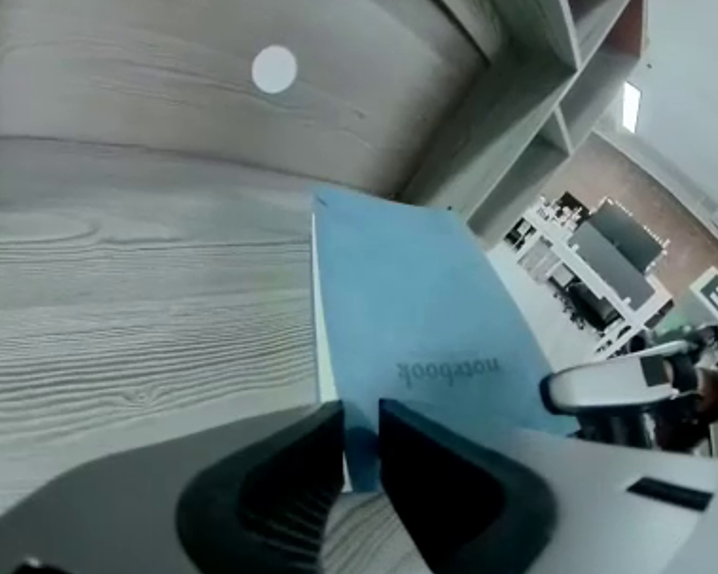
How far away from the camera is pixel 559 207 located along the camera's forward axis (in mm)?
2209

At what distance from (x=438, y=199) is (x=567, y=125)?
1.217 ft

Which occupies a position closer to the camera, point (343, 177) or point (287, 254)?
point (287, 254)

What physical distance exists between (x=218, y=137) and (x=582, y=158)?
18.776 ft

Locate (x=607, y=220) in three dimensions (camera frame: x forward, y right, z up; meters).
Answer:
(1.847, 2.021, 0.505)

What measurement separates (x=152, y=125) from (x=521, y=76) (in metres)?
0.48

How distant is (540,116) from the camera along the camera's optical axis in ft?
1.05

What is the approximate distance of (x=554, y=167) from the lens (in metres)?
0.51

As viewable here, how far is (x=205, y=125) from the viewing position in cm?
24.7

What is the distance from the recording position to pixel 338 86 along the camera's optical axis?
0.29 m

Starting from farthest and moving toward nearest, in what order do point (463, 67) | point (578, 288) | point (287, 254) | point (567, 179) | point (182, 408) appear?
point (567, 179) → point (578, 288) → point (463, 67) → point (287, 254) → point (182, 408)

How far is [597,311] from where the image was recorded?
6.897 ft

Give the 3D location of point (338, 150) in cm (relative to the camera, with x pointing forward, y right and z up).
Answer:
(36.7, -2.9, 18.9)

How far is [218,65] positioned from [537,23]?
14.71 inches

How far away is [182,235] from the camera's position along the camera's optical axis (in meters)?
0.18

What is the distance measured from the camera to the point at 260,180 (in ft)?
0.97

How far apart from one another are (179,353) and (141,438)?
0.153ft

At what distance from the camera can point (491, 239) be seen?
641 millimetres

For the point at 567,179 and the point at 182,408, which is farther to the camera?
the point at 567,179

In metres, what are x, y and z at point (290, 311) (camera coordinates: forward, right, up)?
(0.193, -0.047, -0.017)

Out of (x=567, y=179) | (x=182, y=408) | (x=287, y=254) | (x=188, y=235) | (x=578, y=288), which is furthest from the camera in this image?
(x=567, y=179)

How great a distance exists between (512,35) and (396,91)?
0.683 feet

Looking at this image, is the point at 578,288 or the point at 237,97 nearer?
the point at 237,97
